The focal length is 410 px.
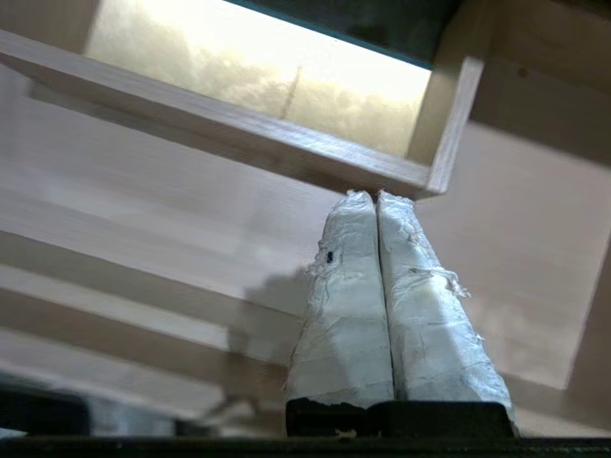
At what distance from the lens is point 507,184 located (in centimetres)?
47.3

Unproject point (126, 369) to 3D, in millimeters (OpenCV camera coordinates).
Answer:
(-119, 94, 287)

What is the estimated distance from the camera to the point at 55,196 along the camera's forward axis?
47.0cm

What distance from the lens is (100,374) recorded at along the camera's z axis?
27.4 centimetres

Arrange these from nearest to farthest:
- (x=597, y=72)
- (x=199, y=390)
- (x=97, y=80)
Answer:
(x=199, y=390) → (x=97, y=80) → (x=597, y=72)

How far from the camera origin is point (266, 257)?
472 mm

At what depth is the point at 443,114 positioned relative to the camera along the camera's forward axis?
1.217 feet

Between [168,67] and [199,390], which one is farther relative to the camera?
[168,67]

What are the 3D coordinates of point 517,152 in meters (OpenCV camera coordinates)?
(0.251, -0.090, 0.473)

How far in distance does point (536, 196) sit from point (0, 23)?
558mm

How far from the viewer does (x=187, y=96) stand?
0.354 metres

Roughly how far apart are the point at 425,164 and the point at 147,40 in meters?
0.354

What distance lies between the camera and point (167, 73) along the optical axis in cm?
49.2

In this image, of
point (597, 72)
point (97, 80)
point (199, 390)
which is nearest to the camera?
point (199, 390)

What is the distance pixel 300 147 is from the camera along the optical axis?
353 mm

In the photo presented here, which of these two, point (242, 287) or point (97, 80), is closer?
point (97, 80)

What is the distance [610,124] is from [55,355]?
59.8 cm

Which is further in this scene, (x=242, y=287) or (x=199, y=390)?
(x=242, y=287)

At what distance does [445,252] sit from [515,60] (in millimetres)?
235

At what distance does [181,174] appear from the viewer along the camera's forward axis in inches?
18.56

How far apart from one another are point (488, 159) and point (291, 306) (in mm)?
286

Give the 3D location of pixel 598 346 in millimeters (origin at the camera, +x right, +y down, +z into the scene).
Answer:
(326, 131, 434)

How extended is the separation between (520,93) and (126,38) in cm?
46.3
